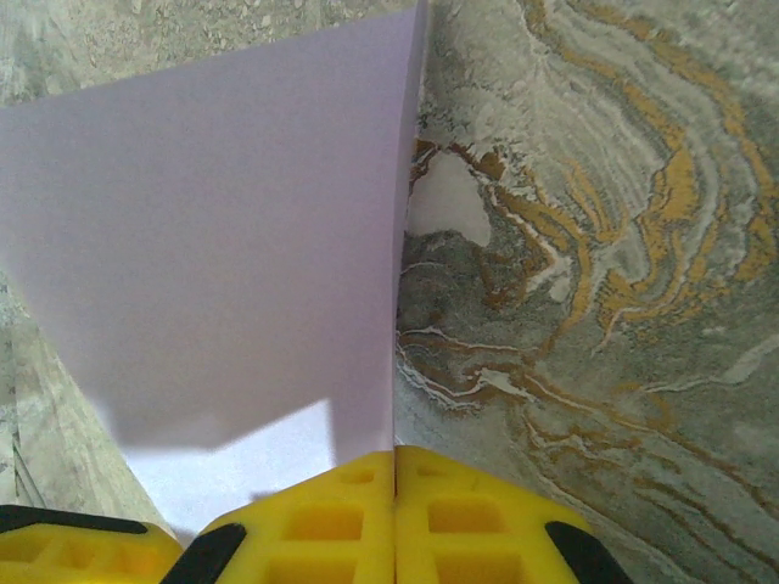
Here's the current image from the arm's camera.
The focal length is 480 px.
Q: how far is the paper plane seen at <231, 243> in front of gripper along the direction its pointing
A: ~4.7 cm
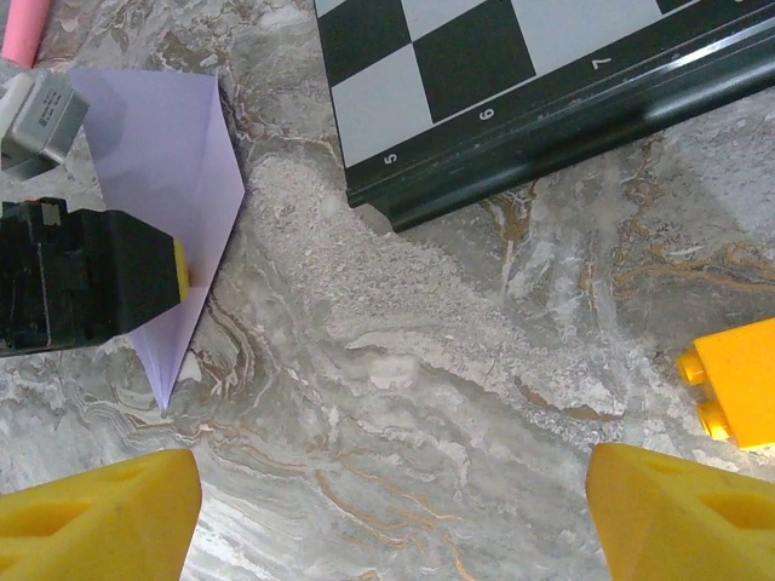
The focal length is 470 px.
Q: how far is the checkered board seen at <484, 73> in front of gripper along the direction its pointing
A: ~12.0 cm
